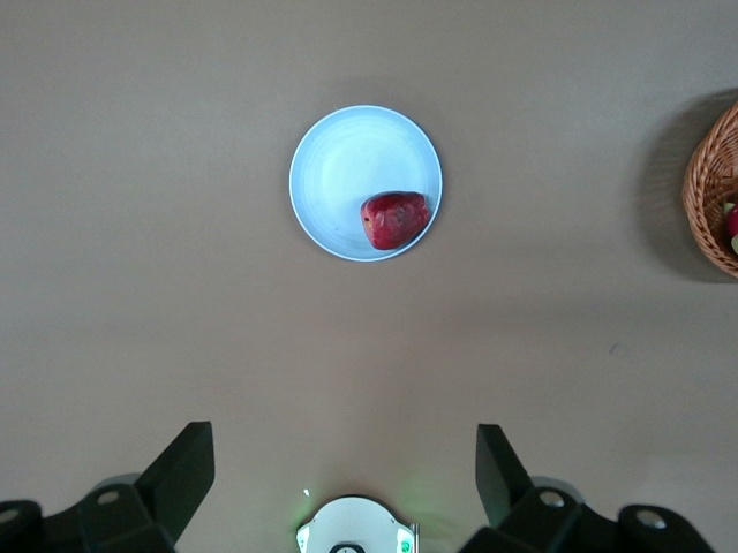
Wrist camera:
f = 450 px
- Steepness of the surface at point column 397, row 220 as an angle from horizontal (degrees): 19
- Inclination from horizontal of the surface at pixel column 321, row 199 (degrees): 19
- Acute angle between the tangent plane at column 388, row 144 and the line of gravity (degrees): 81
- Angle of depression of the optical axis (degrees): 77
